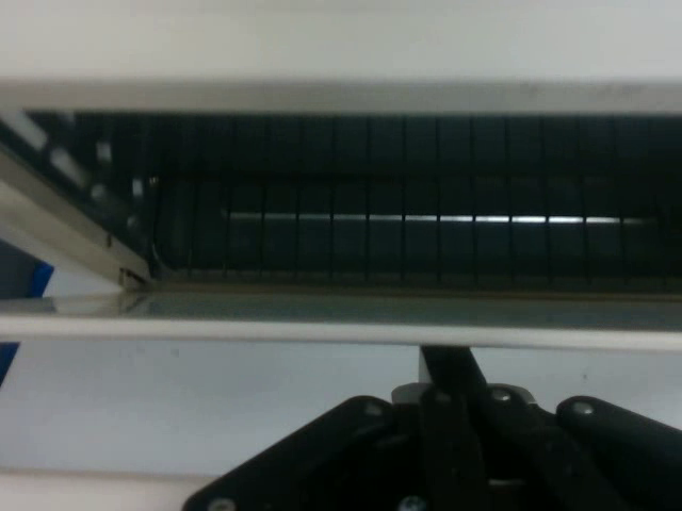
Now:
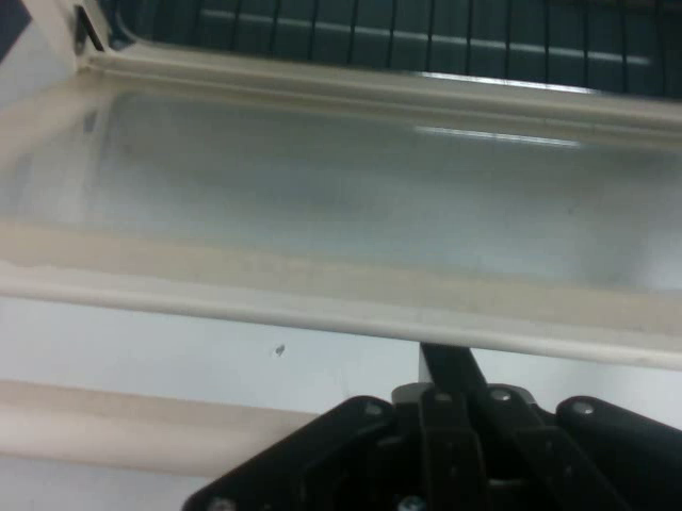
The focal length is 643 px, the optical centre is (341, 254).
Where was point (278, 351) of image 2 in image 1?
out of view
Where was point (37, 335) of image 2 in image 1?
out of view
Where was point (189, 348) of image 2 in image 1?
out of view
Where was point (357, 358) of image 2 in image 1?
out of view
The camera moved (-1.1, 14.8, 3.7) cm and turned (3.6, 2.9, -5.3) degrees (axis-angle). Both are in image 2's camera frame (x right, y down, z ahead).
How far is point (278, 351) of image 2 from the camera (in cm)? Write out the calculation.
Same point in image 1: out of view, so can't triangulate
Depth by eye: about 36.2 cm
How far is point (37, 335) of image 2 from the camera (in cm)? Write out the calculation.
Same point in image 1: out of view, so can't triangulate
Depth by eye: about 36.2 cm
